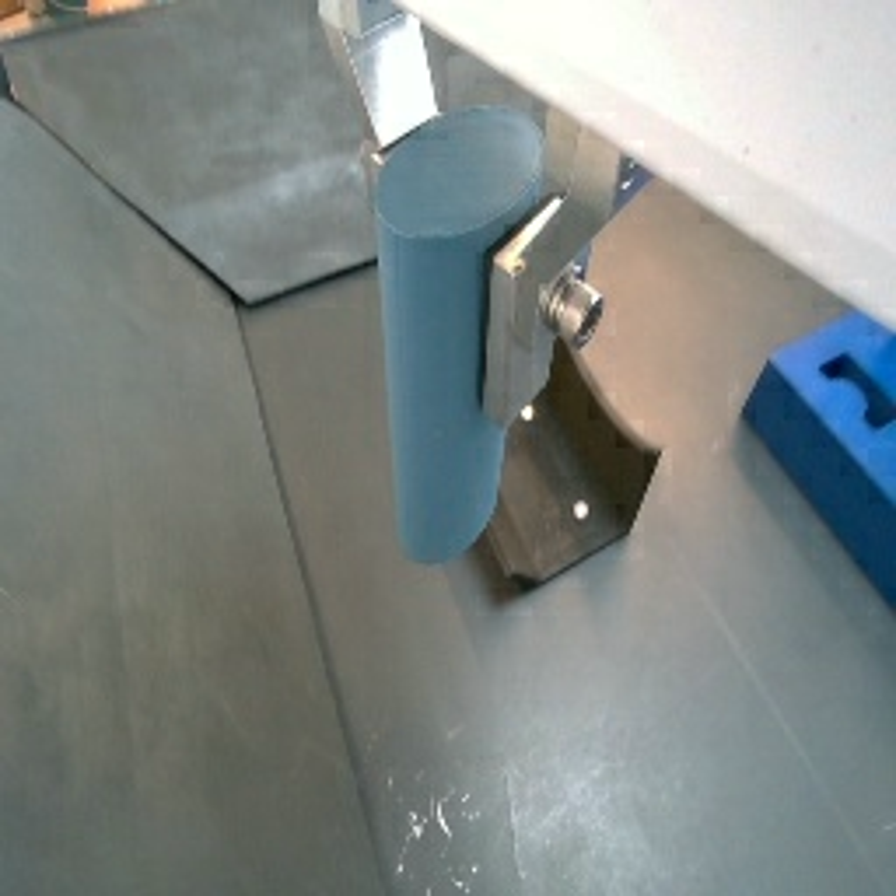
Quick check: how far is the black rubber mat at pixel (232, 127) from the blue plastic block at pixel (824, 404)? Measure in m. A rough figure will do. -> 0.51 metres
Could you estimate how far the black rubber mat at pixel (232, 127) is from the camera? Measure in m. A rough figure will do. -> 0.49 metres
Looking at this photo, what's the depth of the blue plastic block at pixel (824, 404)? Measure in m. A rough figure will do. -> 0.39 metres
